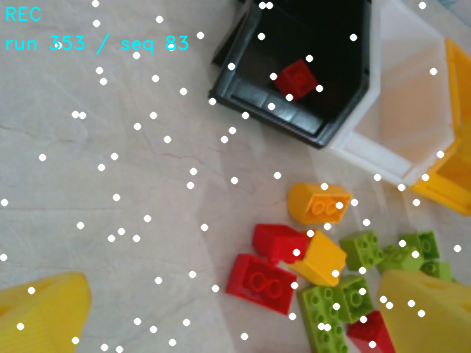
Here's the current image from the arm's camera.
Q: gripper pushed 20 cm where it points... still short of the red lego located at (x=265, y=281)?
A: No.
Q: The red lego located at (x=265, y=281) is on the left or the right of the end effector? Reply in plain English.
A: It's right for the red lego located at (x=265, y=281).
